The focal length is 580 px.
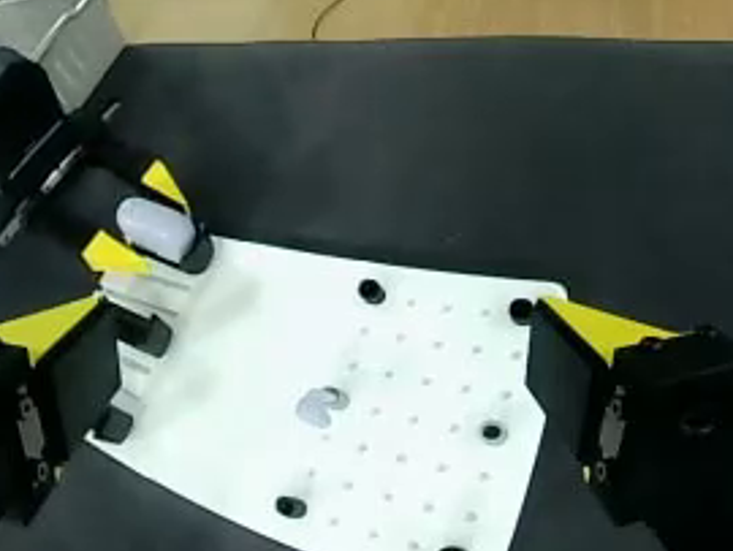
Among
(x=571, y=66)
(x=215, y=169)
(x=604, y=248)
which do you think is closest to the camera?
(x=604, y=248)

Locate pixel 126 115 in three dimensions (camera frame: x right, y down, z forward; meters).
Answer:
(-0.222, -0.139, 0.482)

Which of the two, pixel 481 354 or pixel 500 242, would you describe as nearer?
pixel 481 354

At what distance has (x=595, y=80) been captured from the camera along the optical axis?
32.5 cm

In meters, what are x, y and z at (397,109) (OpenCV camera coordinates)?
(0.021, -0.110, 0.372)

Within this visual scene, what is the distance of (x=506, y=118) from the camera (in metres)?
0.337

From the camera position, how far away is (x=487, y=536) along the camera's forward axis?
0.775 feet

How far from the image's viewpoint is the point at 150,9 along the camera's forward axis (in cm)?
212.0

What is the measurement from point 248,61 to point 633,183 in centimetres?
32.9

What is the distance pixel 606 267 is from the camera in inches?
10.87

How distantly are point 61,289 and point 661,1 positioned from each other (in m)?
1.504

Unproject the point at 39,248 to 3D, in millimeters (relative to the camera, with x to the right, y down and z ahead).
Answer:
(-273, -7, 431)

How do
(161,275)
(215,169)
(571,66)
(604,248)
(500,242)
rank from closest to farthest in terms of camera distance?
(604,248)
(500,242)
(571,66)
(161,275)
(215,169)

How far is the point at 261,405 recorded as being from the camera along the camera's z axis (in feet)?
0.986

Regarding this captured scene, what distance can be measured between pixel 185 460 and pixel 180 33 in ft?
6.590

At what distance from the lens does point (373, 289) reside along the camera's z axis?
0.996 feet

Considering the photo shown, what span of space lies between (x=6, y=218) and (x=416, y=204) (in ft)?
0.863

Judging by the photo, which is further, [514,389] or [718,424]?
[514,389]

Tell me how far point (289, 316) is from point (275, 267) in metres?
0.035

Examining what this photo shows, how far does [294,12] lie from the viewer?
1756 mm

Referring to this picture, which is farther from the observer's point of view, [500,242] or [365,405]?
[500,242]

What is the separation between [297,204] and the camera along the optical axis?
36.5cm

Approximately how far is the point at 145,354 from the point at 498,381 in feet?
0.685
